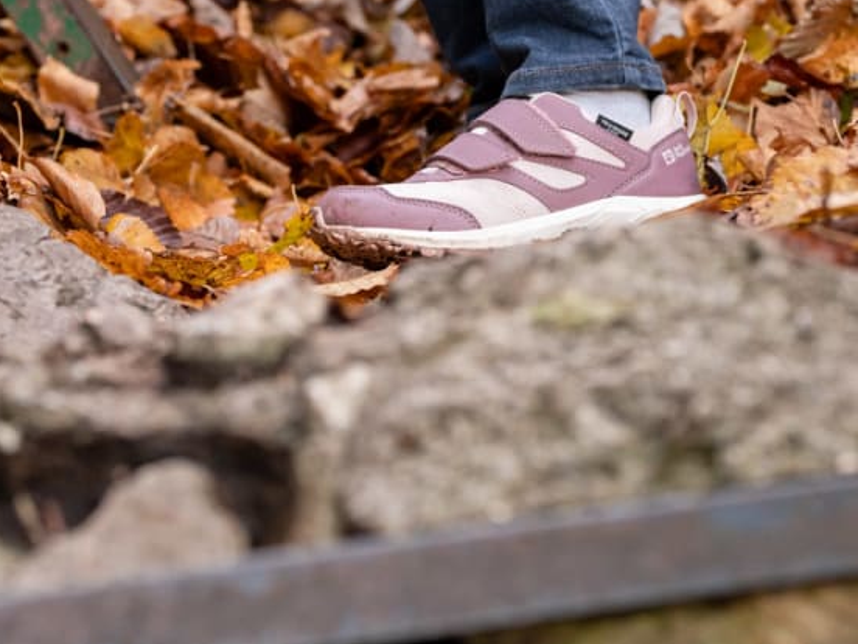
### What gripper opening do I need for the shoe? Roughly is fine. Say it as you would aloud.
Seven centimetres

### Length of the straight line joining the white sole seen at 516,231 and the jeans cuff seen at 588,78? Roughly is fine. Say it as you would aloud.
Ten centimetres

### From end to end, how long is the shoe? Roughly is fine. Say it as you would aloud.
Twenty centimetres

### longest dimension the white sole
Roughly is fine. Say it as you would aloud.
Twenty centimetres

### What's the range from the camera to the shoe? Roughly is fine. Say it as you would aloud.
One hundred twenty centimetres

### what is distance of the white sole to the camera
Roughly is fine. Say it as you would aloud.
One hundred nineteen centimetres

